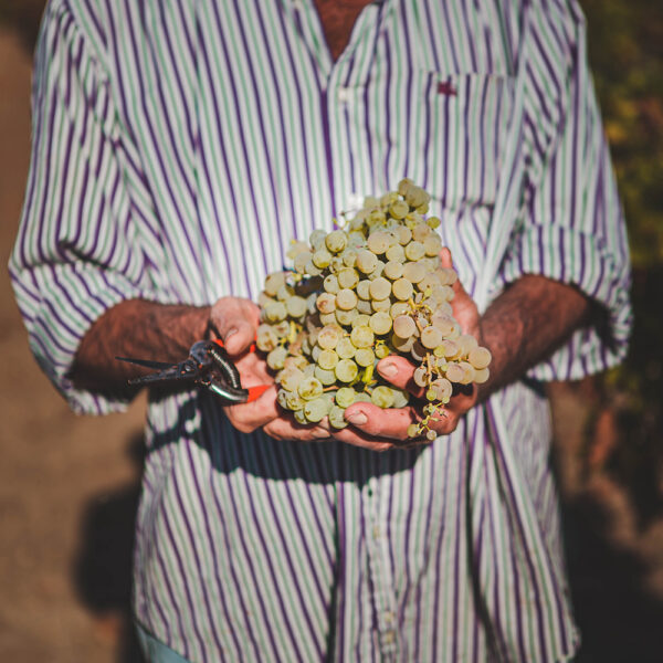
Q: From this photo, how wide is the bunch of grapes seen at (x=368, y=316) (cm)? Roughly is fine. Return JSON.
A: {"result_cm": 19}
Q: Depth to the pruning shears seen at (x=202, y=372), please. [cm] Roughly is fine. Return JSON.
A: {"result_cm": 86}
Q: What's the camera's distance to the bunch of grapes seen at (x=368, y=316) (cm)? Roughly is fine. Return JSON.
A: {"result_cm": 82}
